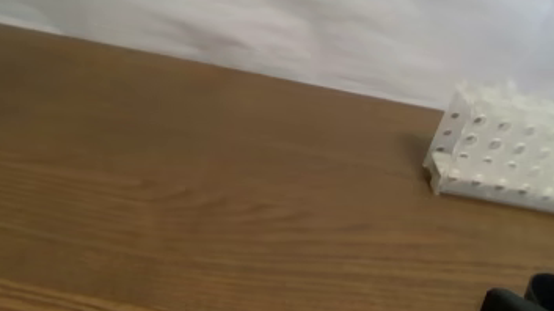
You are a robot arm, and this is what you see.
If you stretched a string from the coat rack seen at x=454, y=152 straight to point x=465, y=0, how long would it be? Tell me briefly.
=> I can't see the coat rack here.
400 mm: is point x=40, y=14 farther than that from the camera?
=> yes
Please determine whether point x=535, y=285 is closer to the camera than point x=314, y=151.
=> yes
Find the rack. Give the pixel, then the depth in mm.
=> x=546, y=154, 479 mm
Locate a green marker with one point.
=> I don't see the green marker anywhere in the frame.
